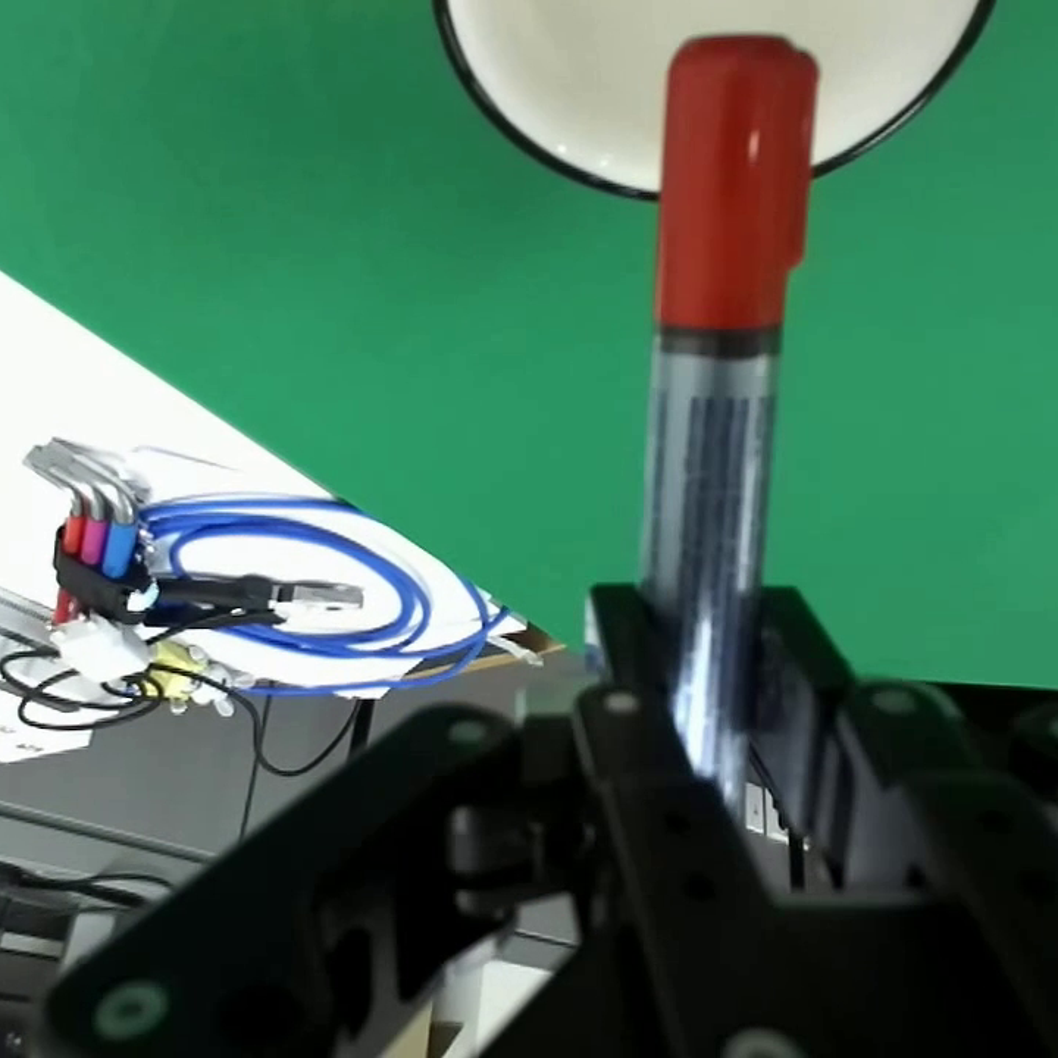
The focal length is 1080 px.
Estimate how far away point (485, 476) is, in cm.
50.3
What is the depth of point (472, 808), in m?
0.113
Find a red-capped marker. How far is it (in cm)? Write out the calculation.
Pixel: (741, 83)
Edges: (651, 413), (772, 422)
Apparent size = sqrt((772 - 651)^2 + (422 - 413)^2) = 121 px
Physical size: about 1.6 cm
Distance = focal length * physical size / apparent size = 1080 * 1.6 / 121 = 14.3 cm
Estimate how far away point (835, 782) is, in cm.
13.1
